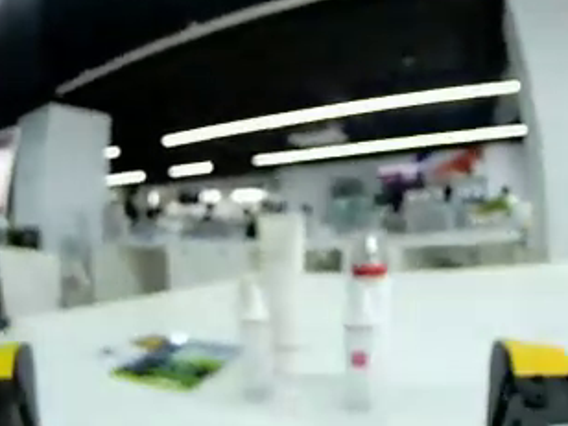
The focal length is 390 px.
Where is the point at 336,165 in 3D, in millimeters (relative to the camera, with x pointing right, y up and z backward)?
(770, 695, -5677)

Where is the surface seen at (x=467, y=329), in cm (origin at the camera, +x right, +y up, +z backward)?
(28.0, -18.2, -53.7)

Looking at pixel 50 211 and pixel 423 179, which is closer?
pixel 50 211

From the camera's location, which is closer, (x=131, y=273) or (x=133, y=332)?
(x=133, y=332)

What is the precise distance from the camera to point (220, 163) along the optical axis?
5692 millimetres

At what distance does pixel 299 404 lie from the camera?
353 mm

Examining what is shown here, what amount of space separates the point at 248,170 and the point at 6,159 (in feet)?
16.183

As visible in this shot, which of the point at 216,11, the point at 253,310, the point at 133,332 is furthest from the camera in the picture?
the point at 216,11

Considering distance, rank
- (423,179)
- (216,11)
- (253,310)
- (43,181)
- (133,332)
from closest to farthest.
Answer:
(253,310)
(133,332)
(216,11)
(43,181)
(423,179)

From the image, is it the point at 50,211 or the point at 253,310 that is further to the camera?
the point at 50,211

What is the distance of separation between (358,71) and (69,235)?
3825 mm

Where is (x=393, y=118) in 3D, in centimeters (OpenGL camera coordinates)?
(156.4, 130.9, -529.8)

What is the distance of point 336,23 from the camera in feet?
10.624

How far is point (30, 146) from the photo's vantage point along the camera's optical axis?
403.2 cm

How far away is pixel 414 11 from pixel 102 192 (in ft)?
13.225

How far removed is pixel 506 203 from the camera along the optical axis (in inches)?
165.39

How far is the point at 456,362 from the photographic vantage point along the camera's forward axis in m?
0.416

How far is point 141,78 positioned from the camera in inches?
167.25

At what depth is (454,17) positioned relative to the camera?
9.747ft

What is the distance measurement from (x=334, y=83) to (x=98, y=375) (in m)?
4.558

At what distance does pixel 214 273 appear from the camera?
310.0 centimetres

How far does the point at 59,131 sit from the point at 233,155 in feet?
8.227

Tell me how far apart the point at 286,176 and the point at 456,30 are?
326.8 centimetres
